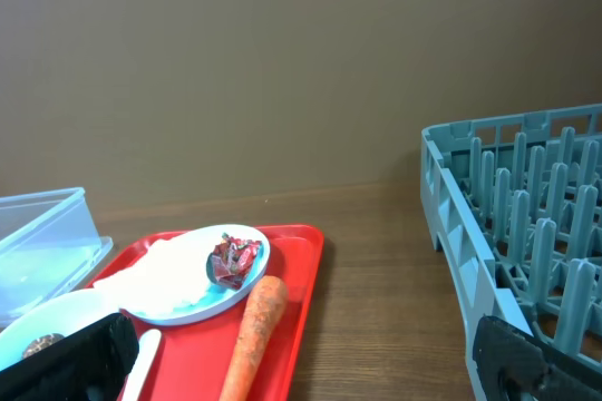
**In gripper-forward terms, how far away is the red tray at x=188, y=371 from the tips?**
0.158 m

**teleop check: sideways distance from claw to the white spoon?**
0.155 m left

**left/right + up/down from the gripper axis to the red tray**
0.104 m left / 0.205 m down

